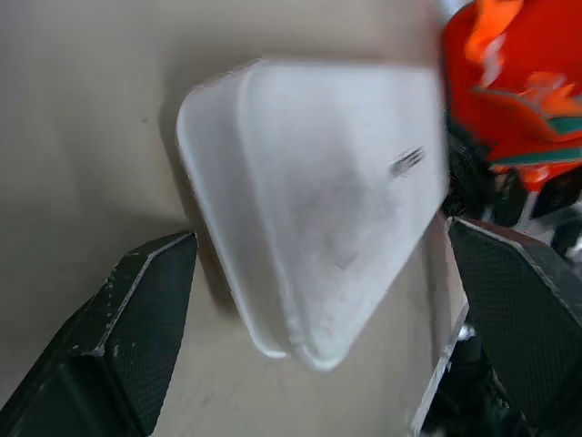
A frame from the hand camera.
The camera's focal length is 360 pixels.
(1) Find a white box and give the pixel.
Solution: (317, 199)
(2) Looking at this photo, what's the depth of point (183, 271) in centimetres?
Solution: 8.5 cm
